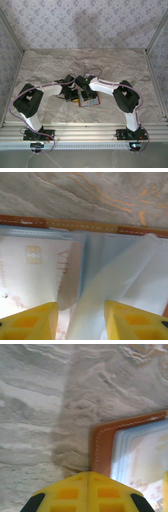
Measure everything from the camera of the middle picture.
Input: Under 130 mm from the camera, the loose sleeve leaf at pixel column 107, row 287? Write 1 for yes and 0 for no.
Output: 1
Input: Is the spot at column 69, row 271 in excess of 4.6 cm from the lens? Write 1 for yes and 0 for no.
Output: 1
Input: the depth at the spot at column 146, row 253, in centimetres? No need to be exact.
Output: 9
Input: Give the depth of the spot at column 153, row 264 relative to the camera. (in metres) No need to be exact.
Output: 0.10
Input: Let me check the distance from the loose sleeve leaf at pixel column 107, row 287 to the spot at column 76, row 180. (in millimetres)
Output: 72
